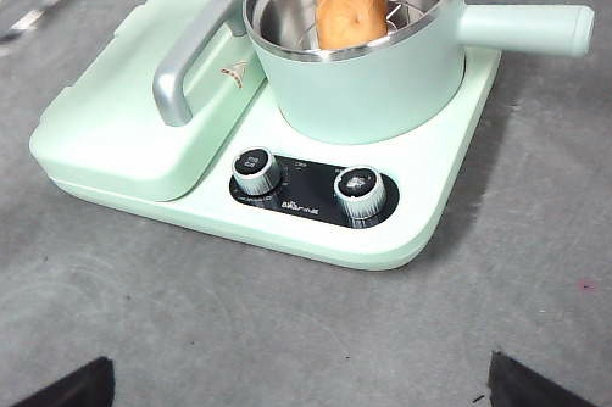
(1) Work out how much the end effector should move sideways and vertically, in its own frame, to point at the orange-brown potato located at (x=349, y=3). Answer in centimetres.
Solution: The in-plane displacement from the gripper axis to the orange-brown potato located at (x=349, y=3) amounts to 3.3 cm to the right and 8.8 cm up.
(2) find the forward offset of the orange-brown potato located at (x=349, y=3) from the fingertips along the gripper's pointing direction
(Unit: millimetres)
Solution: 312 mm more.
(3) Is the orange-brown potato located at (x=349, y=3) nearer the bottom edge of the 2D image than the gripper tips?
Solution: No.
